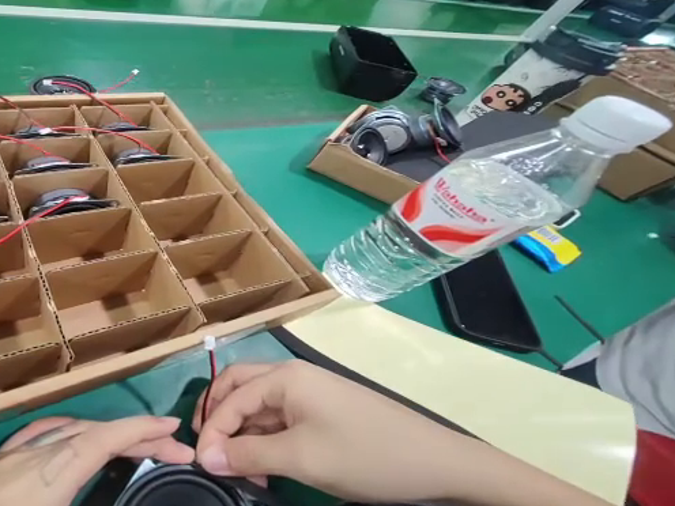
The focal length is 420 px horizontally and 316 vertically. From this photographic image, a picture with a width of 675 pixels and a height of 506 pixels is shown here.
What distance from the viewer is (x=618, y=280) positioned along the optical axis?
620 mm

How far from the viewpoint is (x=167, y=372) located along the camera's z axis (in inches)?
10.41

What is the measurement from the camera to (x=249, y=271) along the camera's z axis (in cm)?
31.5

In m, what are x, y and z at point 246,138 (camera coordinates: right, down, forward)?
(-0.099, -0.175, 0.478)

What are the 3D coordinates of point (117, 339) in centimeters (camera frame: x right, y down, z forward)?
(-10.6, 6.0, 20.1)

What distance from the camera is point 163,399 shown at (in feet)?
0.836

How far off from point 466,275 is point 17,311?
424 mm

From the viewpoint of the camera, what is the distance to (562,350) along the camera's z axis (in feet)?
1.560

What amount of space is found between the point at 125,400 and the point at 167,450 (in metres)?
0.056

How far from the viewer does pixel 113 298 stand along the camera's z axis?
0.893ft

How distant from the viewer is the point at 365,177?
0.470m

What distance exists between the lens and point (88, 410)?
23.2cm

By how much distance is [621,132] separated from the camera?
0.841ft

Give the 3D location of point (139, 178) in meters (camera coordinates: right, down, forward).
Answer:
(-0.145, -0.072, 0.293)

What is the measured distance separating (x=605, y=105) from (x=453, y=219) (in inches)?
3.82
